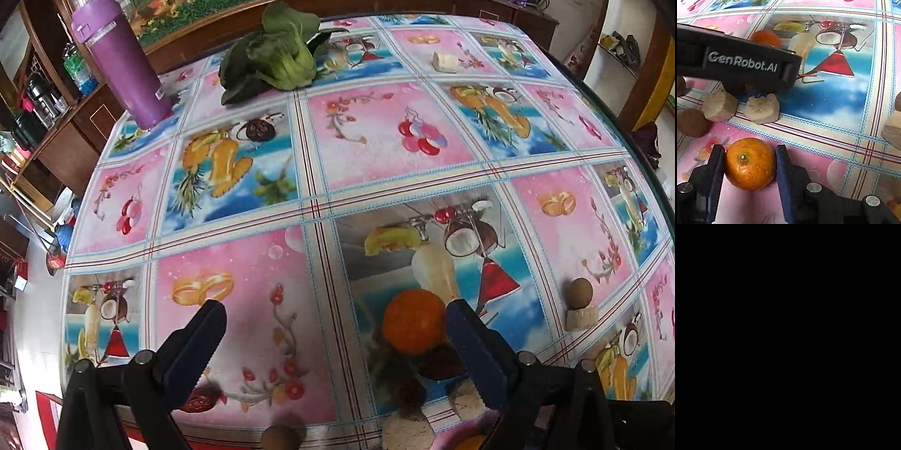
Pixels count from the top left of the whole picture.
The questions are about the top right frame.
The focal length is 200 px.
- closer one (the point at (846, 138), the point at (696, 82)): the point at (846, 138)
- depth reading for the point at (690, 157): 14.4 cm
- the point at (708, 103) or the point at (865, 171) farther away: the point at (708, 103)
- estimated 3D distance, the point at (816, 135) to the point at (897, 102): 6.0 cm
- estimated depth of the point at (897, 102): 11.6 cm
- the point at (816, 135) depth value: 13.5 cm
